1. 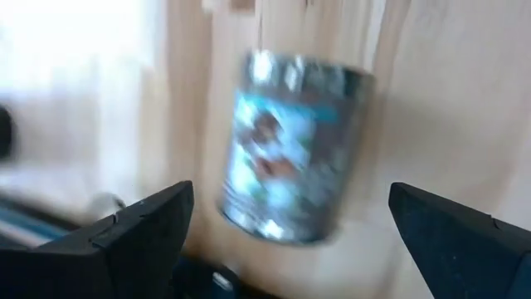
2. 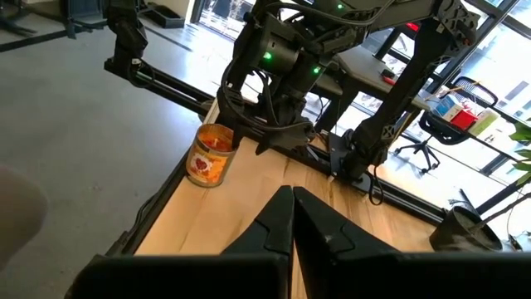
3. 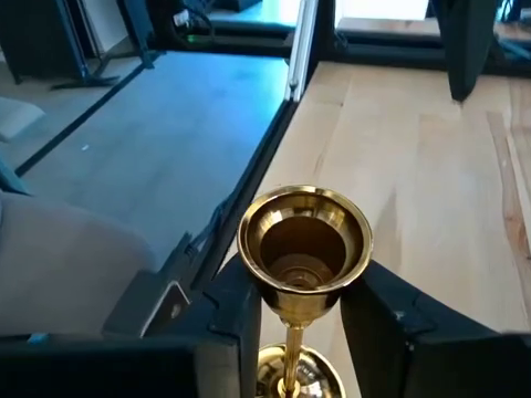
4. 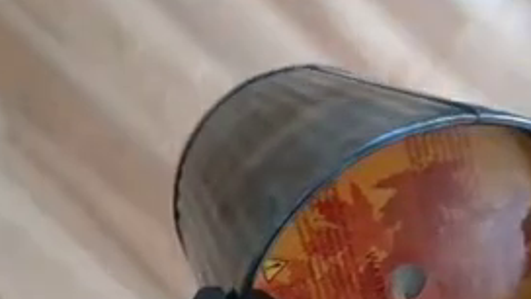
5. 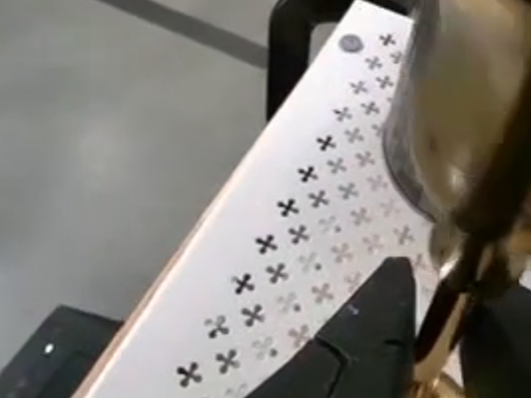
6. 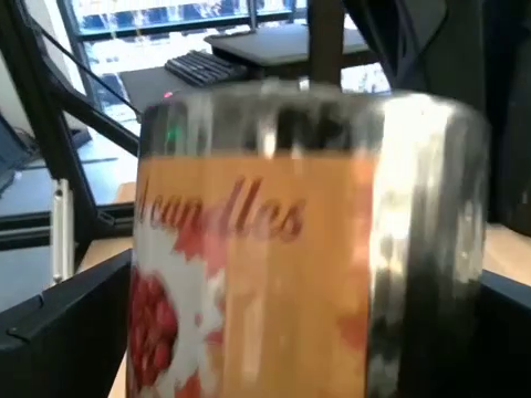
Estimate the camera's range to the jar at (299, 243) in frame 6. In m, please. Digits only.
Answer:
0.055
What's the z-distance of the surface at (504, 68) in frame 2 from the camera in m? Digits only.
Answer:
3.096
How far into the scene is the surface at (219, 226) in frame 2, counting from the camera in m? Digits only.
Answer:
0.434
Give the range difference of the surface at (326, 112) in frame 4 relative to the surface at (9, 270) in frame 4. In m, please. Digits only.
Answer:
-0.194
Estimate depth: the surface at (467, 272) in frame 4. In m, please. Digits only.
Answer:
0.139
